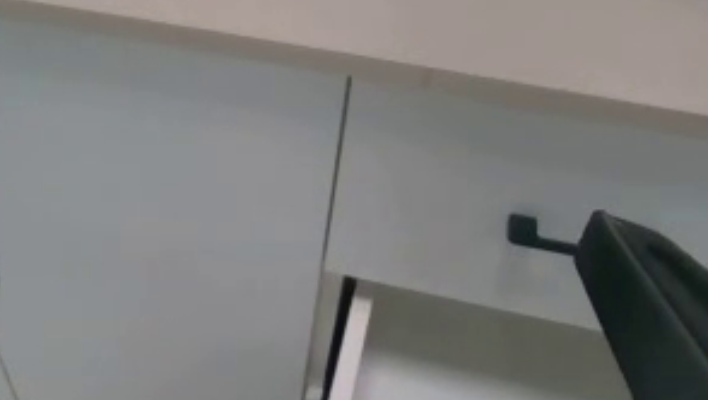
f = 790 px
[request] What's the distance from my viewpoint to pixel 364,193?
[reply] roughly 0.647 meters
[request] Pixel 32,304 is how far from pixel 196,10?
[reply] roughly 0.453 meters
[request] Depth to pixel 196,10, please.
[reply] roughly 0.555 meters
